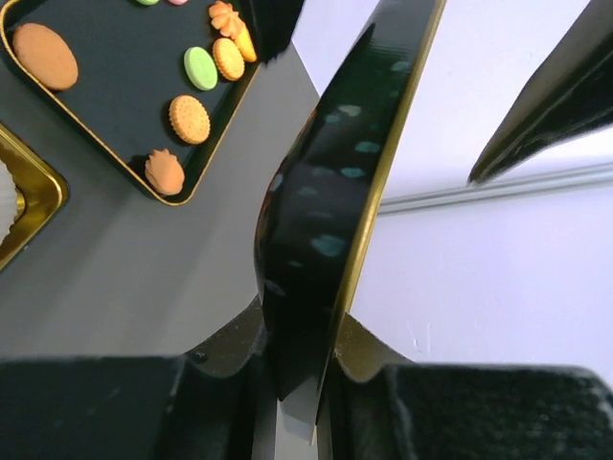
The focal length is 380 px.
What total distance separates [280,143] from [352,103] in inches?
19.76

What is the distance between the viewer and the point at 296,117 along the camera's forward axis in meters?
0.607

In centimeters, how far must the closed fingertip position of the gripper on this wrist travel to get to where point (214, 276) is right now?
26.9

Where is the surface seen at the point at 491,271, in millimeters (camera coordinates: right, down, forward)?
(337, 70, 678)

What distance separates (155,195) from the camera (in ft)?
1.038

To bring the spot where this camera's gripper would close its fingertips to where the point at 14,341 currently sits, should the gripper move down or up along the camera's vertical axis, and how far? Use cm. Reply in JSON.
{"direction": "down", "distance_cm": 4.8}

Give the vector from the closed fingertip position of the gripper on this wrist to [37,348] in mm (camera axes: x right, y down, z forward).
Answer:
(-174, 56, 96)

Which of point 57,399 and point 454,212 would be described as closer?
point 57,399

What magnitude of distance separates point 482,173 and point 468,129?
0.662 meters

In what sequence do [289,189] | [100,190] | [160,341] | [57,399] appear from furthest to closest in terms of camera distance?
[160,341] > [100,190] > [289,189] > [57,399]

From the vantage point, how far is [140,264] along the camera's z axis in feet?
1.056

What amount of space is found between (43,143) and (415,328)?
0.614m

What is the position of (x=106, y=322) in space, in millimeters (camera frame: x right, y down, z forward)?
(-155, 69, 289)

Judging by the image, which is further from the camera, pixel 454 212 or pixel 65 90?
pixel 454 212

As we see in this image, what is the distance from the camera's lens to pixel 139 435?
2.9 centimetres

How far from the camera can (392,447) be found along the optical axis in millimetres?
35

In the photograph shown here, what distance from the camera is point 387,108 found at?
0.066m

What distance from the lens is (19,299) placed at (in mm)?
239

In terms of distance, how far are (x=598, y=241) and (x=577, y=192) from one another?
114mm

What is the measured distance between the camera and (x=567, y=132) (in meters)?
0.080

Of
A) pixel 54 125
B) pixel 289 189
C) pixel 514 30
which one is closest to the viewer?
pixel 289 189

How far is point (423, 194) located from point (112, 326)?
713mm

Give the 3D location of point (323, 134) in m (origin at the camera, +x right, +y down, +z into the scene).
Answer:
(0.003, -0.017, 0.067)

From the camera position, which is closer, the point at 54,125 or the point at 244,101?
the point at 54,125

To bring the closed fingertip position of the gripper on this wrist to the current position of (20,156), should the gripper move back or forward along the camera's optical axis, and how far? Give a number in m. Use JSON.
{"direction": "forward", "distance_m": 0.059}

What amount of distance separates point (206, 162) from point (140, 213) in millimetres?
86

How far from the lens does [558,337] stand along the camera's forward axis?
0.566 metres
